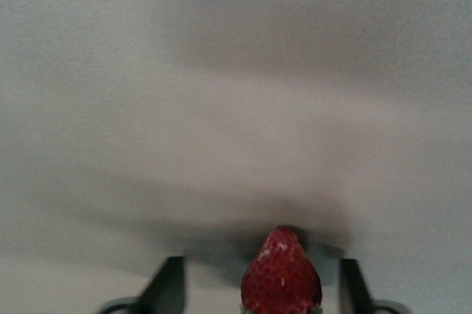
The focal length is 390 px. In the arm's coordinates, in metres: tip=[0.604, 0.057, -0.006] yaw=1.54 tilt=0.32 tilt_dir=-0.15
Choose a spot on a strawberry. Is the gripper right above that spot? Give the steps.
Strawberry: pixel (280, 283)
Where the gripper would land: (265, 276)
Offset right in the picture ≈ 0.008 m
Offset up in the picture ≈ 0.020 m
Picture right, in the arm's axes = (cos(yaw), sin(yaw)) = (cos(1.54), sin(1.54)) = (0.031, 1.000)
Picture up, in the arm's axes = (-sin(yaw), cos(yaw)) = (-1.000, 0.031)
Move = offset right * picture right + offset up * picture up = 0.008 * (0.031, 1.000) + 0.020 * (-1.000, 0.031) = (-0.020, 0.009) m
Goal = tip + move = (0.604, 0.057) + (-0.020, 0.009) = (0.584, 0.066) m
Distance to move = sqrt((-0.020)^2 + 0.009^2) = 0.022 m
Lined up (within 0.02 m)? 0.022 >= 0.02, so no
